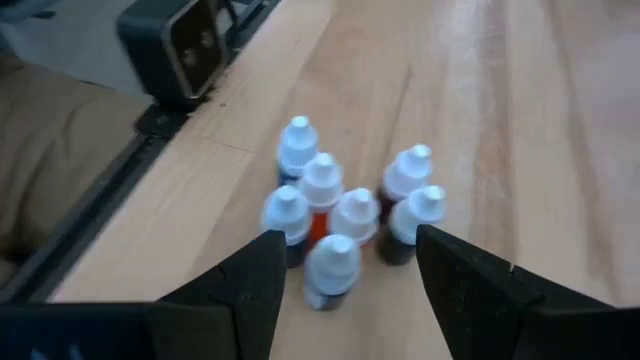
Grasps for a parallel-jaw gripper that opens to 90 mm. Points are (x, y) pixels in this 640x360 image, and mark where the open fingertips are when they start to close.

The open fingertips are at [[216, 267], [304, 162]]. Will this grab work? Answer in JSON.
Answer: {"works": false, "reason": "misses"}

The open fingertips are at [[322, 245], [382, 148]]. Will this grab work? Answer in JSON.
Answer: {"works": false, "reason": "finger_hits_object"}

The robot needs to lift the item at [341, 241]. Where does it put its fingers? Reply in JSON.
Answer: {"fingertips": [[287, 342], [362, 234]]}

